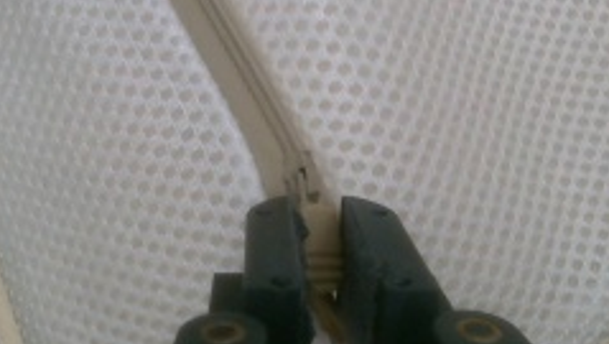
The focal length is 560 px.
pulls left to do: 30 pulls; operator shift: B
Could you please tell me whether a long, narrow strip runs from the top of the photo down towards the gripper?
Yes, it does.
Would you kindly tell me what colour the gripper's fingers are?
The gripper's fingers are black or very dark grey.
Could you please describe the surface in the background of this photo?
It is a whitish surface covered in a regular pattern of small dots or holes.
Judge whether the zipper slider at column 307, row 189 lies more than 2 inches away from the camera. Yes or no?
yes
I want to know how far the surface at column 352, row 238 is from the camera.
3.6 inches
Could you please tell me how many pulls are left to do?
There are 30 pulls left to do.
